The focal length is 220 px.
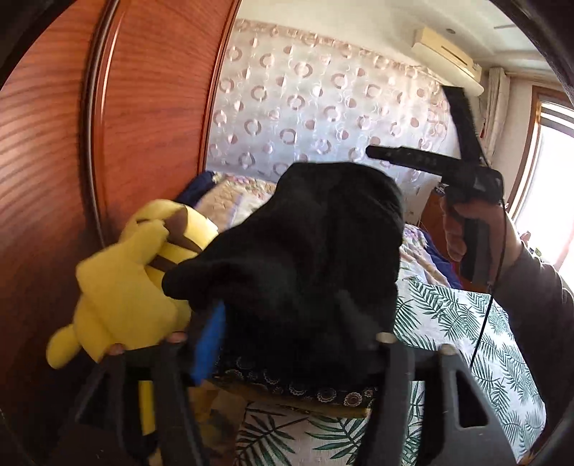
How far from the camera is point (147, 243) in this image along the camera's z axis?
0.310m

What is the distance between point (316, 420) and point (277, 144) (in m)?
1.928

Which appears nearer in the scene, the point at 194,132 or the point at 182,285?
the point at 182,285

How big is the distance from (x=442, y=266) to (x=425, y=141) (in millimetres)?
1301

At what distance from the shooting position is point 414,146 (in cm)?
166.3

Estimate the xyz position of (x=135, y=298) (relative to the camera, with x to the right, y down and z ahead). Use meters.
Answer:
(-0.196, 0.078, 0.243)

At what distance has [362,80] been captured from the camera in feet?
4.700

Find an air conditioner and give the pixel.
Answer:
(445,54)

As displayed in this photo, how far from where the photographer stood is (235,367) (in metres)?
0.145

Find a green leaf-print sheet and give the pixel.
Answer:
[466, 323]

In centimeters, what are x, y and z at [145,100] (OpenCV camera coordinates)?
(-37.7, -38.8, 43.5)

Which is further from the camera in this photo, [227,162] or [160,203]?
[227,162]

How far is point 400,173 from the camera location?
5.920 feet

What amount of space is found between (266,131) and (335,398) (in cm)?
193.8

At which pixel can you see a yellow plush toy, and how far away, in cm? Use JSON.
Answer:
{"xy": [133, 283], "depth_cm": 25.2}

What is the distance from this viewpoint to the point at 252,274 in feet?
0.460

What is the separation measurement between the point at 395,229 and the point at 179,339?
6.90 inches

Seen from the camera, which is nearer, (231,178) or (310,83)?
(231,178)

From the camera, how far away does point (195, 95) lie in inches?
27.50

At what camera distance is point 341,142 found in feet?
5.757
